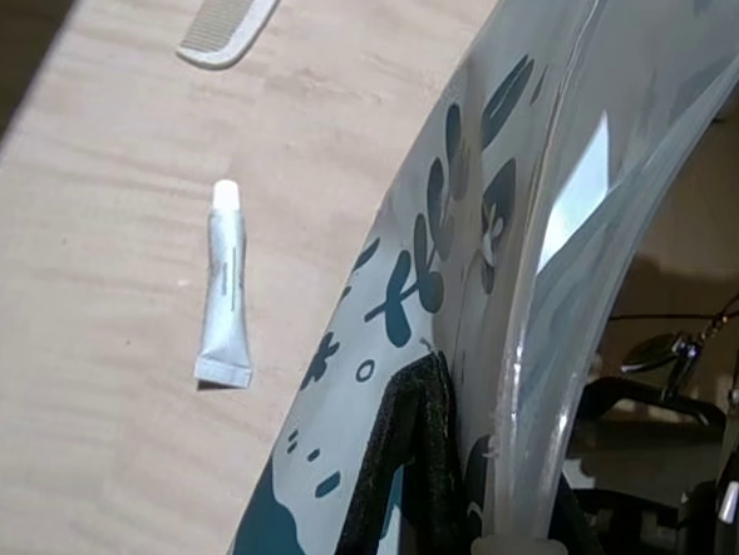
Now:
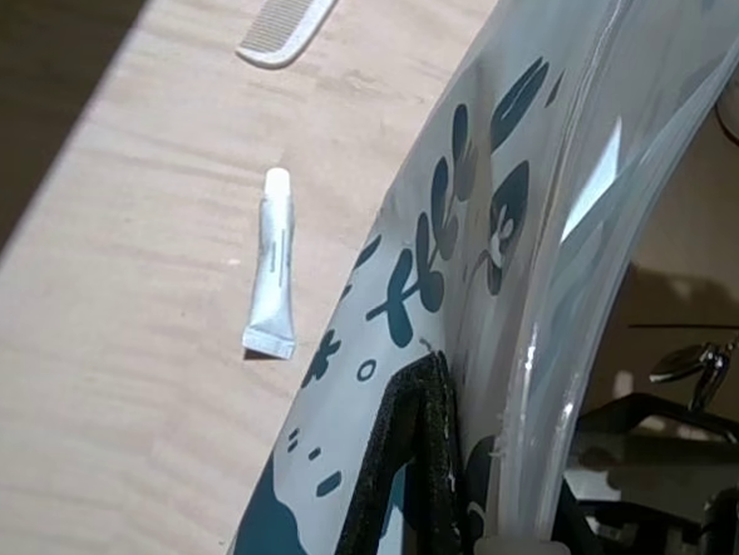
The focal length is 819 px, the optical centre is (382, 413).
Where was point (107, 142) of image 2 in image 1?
[39, 156]
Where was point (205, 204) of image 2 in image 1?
[148, 220]
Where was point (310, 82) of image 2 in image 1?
[258, 82]
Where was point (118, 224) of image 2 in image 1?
[54, 246]
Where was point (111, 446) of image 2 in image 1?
[56, 492]
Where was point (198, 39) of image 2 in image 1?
[135, 39]
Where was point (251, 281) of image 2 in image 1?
[202, 304]
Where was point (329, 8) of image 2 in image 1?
[275, 1]
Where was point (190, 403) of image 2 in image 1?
[140, 440]
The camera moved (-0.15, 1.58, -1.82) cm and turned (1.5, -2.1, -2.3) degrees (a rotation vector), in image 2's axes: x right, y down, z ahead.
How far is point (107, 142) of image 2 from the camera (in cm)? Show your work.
In image 1: (39, 156)
Lens distortion: small
Corrected for the turn = (39, 156) rotated by (-1.5, 2.1, 2.3) degrees = (86, 170)
Parallax in y = 170 - 142 = 28 px
Pixels from centre = 170 - 413 = -243 px
Depth = (focal length · move down - pixels from centre · move ahead) / parallax = (819 · 1.58 - (-243) · (-1.82)) / 28 = (1294.02 - 442.26) / 28 = 851.76 / 28 = 30.4 cm
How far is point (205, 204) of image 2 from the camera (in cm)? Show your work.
In image 1: (148, 220)
Lens distortion: small
Corrected for the turn = (148, 220) rotated by (-1.5, 2.1, 2.3) degrees = (189, 236)
Parallax in y = 236 - 204 = 32 px
Pixels from centre = 236 - 413 = -177 px
Depth = (focal length · move down - pixels from centre · move ahead) / parallax = (819 · 1.58 - (-177) · (-1.82)) / 32 = (1294.02 - 322.14) / 32 = 971.88 / 32 = 30.4 cm
